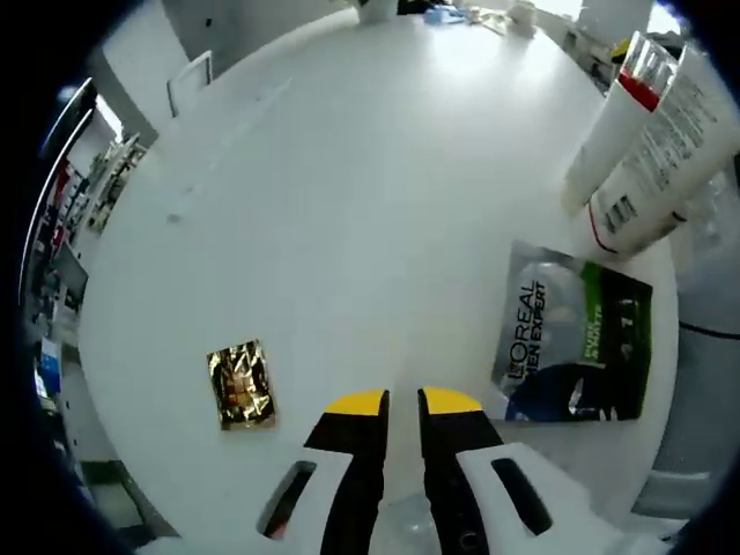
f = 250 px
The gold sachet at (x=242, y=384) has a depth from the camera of 141 millimeters.
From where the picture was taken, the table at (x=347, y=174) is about 187 millimeters away.
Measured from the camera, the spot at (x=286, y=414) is 134 millimeters away.
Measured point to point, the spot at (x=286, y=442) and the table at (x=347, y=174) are 209 millimeters apart.
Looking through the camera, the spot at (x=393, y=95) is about 225 millimeters away.
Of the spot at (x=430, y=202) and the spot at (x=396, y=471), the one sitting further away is the spot at (x=430, y=202).
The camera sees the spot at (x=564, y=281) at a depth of 141 millimeters.
